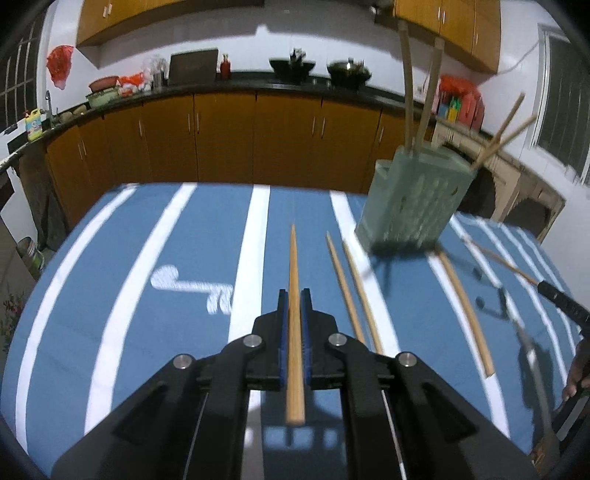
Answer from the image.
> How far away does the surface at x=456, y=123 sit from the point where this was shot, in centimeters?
141.2
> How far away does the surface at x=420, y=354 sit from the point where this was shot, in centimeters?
18.3
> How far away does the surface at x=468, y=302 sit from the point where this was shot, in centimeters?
23.3
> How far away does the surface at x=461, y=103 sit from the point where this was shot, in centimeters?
127.4
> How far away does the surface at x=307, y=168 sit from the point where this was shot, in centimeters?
144.2
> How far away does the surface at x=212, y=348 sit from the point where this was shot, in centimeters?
17.4
